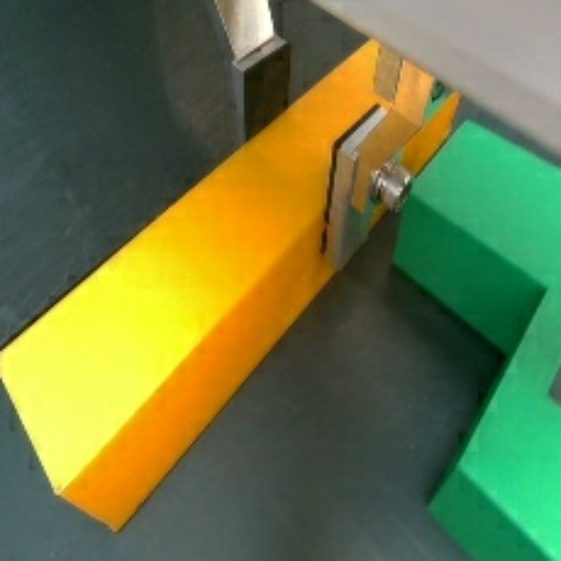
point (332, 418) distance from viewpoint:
0.131m
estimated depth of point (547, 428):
0.096m
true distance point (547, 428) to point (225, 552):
0.091m
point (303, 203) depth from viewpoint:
0.125m
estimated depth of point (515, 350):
0.108m
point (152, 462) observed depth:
0.110m
